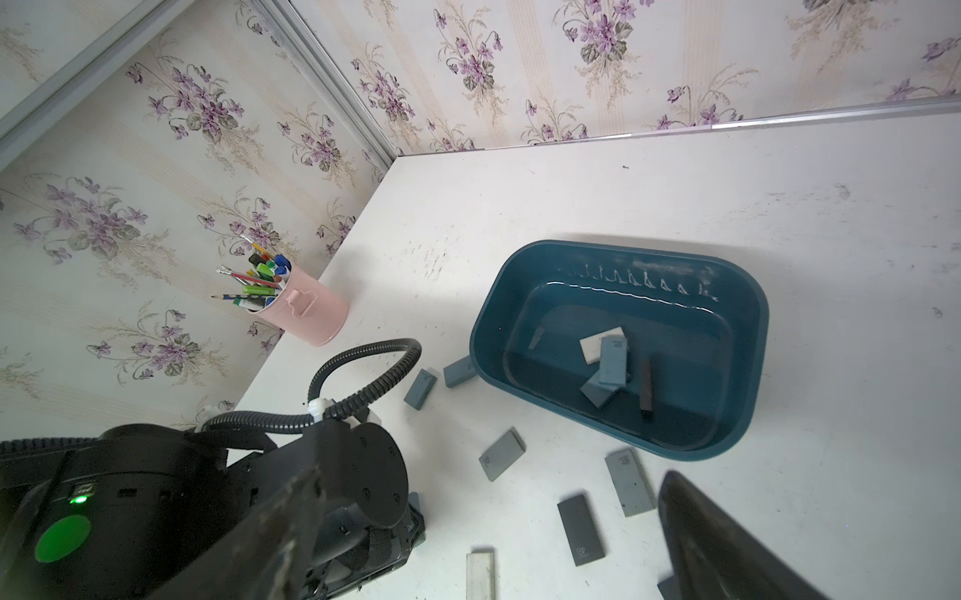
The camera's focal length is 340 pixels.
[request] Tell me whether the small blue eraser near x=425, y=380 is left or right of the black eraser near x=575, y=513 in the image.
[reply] left
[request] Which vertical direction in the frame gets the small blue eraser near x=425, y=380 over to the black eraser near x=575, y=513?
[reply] down
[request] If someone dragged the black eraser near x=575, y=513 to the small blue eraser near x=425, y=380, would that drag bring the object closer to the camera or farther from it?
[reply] farther
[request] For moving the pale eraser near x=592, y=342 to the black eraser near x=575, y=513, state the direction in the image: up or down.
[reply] down
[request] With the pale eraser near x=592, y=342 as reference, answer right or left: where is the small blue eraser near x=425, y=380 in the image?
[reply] left
